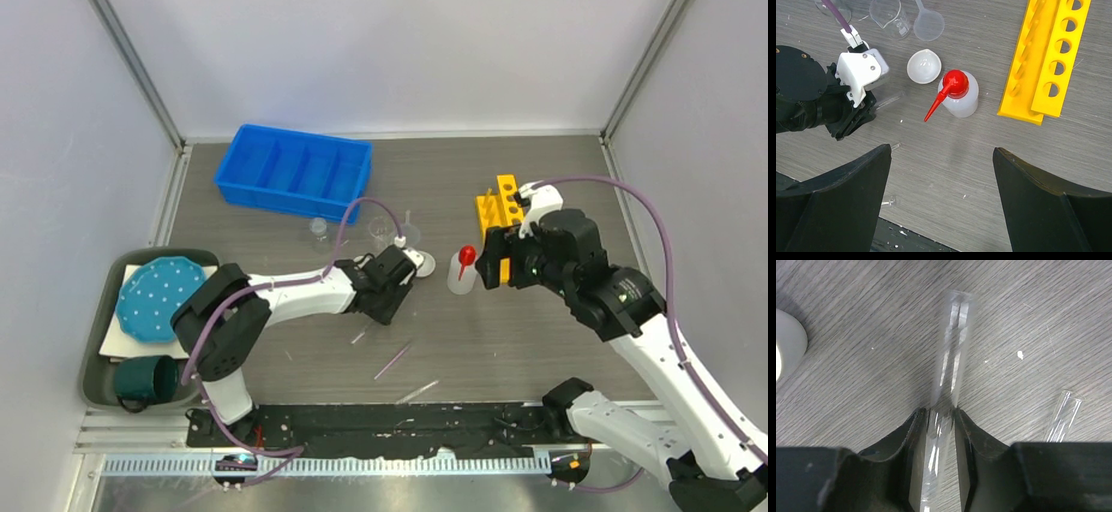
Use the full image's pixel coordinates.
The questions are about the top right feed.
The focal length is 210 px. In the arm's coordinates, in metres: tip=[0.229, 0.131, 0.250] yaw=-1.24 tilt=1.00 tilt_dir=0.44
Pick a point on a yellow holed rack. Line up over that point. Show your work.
Yellow holed rack: pixel (1046, 58)
Where the gripper would land: (965, 150)
Offset right in the picture ~ 0.122 m
Offset up in the picture ~ 0.128 m
Picture right, in the arm's axes = (cos(yaw), sin(yaw)) = (cos(-1.24), sin(-1.24)) = (0.325, -0.946)
Picture up, in the arm's axes = (-sin(yaw), cos(yaw)) = (0.946, 0.325)
Move = offset right * picture right + offset up * picture up = 0.122 * (0.325, -0.946) + 0.128 * (0.946, 0.325) = (0.161, -0.074) m
Goal = tip + move = (0.229, 0.131) + (0.161, -0.074) = (0.390, 0.057) m
Distance to move = sqrt(0.161**2 + (-0.074)**2) = 0.177 m
Lined up to begin with (within 0.02 m)? 0.177 >= 0.02, so no
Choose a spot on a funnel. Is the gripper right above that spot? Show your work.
Funnel: pixel (928, 23)
Where the gripper would land: (965, 150)
Offset right in the picture ~ -0.070 m
Offset up in the picture ~ 0.251 m
Picture right, in the arm's axes = (cos(yaw), sin(yaw)) = (cos(-1.24), sin(-1.24)) = (0.325, -0.946)
Picture up, in the arm's axes = (-sin(yaw), cos(yaw)) = (0.946, 0.325)
Move = offset right * picture right + offset up * picture up = -0.070 * (0.325, -0.946) + 0.251 * (0.946, 0.325) = (0.215, 0.148) m
Goal = tip + move = (0.229, 0.131) + (0.215, 0.148) = (0.444, 0.279) m
Distance to move = sqrt(0.215**2 + 0.148**2) = 0.261 m
Lined up (within 0.02 m)? 0.261 >= 0.02, so no
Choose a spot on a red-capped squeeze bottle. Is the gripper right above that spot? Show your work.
Red-capped squeeze bottle: pixel (957, 94)
Where the gripper would land: (965, 150)
Offset right in the picture ~ 0.001 m
Offset up in the picture ~ 0.070 m
Picture right, in the arm's axes = (cos(yaw), sin(yaw)) = (cos(-1.24), sin(-1.24)) = (0.325, -0.946)
Picture up, in the arm's axes = (-sin(yaw), cos(yaw)) = (0.946, 0.325)
Move = offset right * picture right + offset up * picture up = 0.001 * (0.325, -0.946) + 0.070 * (0.946, 0.325) = (0.067, 0.022) m
Goal = tip + move = (0.229, 0.131) + (0.067, 0.022) = (0.296, 0.153) m
Distance to move = sqrt(0.067**2 + 0.022**2) = 0.071 m
Lined up (within 0.02 m)? 0.071 >= 0.02, so no
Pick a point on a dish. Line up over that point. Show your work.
Dish: pixel (924, 66)
Where the gripper would land: (965, 150)
Offset right in the picture ~ -0.075 m
Offset up in the picture ~ 0.157 m
Picture right, in the arm's axes = (cos(yaw), sin(yaw)) = (cos(-1.24), sin(-1.24)) = (0.325, -0.946)
Picture up, in the arm's axes = (-sin(yaw), cos(yaw)) = (0.946, 0.325)
Move = offset right * picture right + offset up * picture up = -0.075 * (0.325, -0.946) + 0.157 * (0.946, 0.325) = (0.124, 0.122) m
Goal = tip + move = (0.229, 0.131) + (0.124, 0.122) = (0.353, 0.253) m
Distance to move = sqrt(0.124**2 + 0.122**2) = 0.174 m
Lined up to begin with (within 0.02 m)? 0.174 >= 0.02, so no
